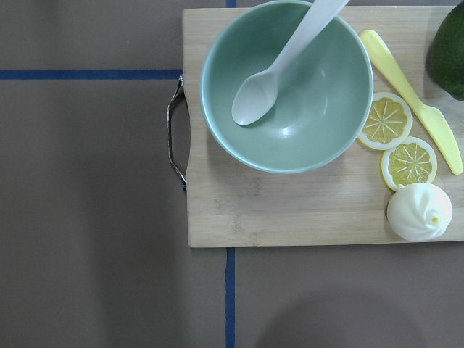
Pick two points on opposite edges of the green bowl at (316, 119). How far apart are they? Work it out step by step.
True size ≈ 13.4 cm
Opposite edges: (210, 49), (362, 126)
Apparent size = √((362 − 210)² + (126 − 49)²) = 170 px
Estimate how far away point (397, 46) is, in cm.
33.3
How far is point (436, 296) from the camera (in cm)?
36.5
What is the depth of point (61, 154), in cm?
35.1
